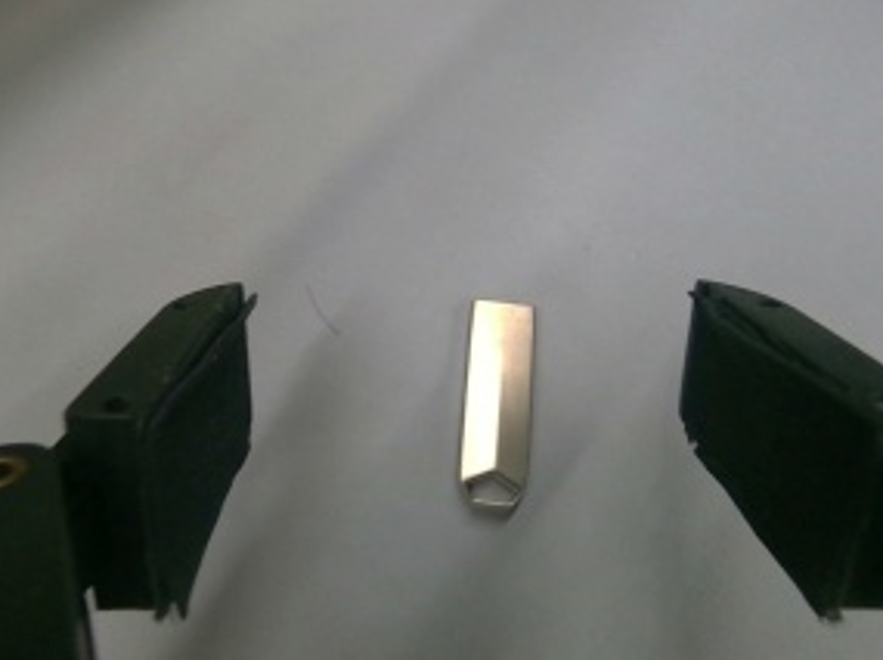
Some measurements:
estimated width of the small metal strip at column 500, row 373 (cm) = 1.2
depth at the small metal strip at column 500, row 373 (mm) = 124
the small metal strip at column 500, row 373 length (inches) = 1.5
